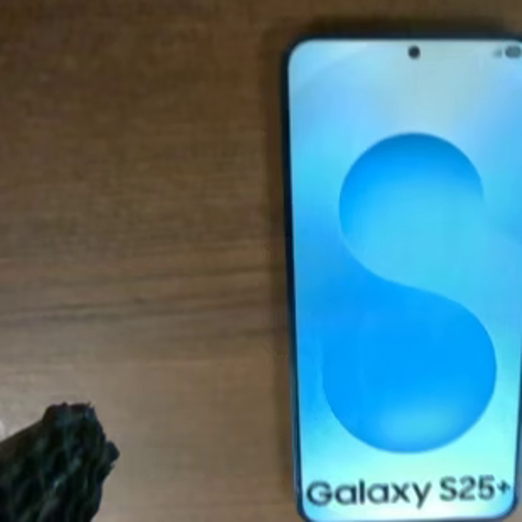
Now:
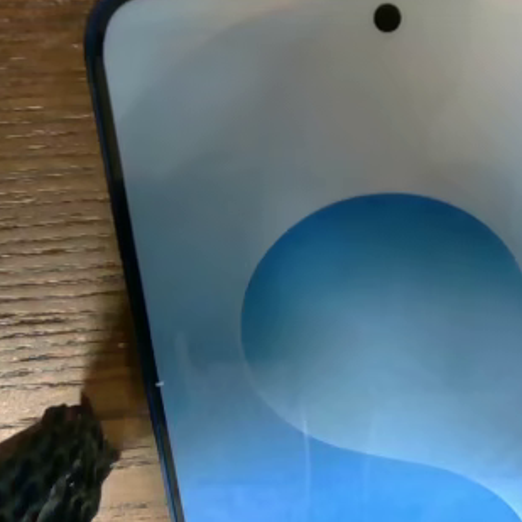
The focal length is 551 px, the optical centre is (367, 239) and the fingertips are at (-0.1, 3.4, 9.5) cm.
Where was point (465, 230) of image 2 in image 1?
[448, 152]
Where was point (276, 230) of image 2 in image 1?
[359, 151]
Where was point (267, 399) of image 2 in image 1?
[348, 245]
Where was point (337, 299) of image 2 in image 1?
[386, 187]
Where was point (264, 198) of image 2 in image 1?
[355, 135]
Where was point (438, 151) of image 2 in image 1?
[436, 113]
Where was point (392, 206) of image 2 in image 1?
[415, 140]
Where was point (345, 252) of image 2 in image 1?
[392, 163]
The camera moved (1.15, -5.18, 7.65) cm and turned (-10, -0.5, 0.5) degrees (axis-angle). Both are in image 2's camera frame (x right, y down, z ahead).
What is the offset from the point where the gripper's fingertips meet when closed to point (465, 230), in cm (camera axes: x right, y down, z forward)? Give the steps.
In image 1: (448, 152)
Lens distortion: small
Corrected for the turn = (448, 152) rotated by (10, 0.5, -0.5) degrees = (455, 49)
Parallax in y = 49 - 230 = -181 px
Pixels from centre = 49 - 239 = -190 px
Depth = (focal length * move down - pixels from centre * move ahead) / parallax = (551 * (-5.18) - (-190) * 7.65) / (-181) = (-2854.18 - (-1453.5)) / (-181) = -1400.68 / (-181) = 7.7 cm
Right of the camera = (x - centre x) * depth / focal length = (465 - 367) * 7.7 / 551 = 1.4 cm
Down from the camera = (y - centre y) * depth / focal length = (230 - 239) * 7.7 / 551 = -0.1 cm
From the fingertips = (right, down, depth) - fingertips = (1.4, -0.1, 7.7) - (-0.1, 3.4, 9.5) = (1.5, -3.5, -1.8) cm
Between the fingers? no
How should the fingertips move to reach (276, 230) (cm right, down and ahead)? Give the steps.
In image 1: (359, 151)
Lens distortion: small
Corrected for the turn = (359, 151) rotated by (10, 0.5, -0.5) degrees = (362, 49)
Parallax in y = 49 - 230 = -181 px
Pixels from centre = 49 - 239 = -190 px
Depth = (focal length * move down - pixels from centre * move ahead) / parallax = (551 * (-5.18) - (-190) * 7.65) / (-181) = (-2854.18 - (-1453.5)) / (-181) = -1400.68 / (-181) = 7.7 cm
Right of the camera = (x - centre x) * depth / focal length = (276 - 367) * 7.7 / 551 = -1.3 cm
Down from the camera = (y - centre y) * depth / focal length = (230 - 239) * 7.7 / 551 = -0.1 cm
From the fingertips = (right, down, depth) - fingertips = (-1.3, -0.1, 7.7) - (-0.1, 3.4, 9.5) = (-1.2, -3.5, -1.8) cm
Between the fingers? no
